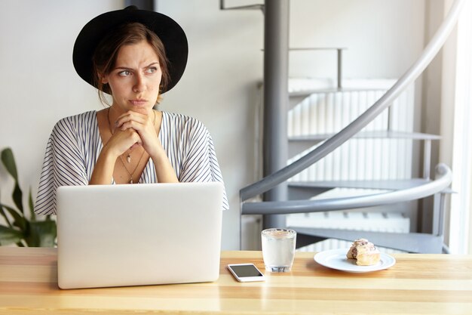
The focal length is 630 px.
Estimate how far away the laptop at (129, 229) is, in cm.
135.4
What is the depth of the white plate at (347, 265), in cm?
155.2
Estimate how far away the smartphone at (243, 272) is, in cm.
147.4
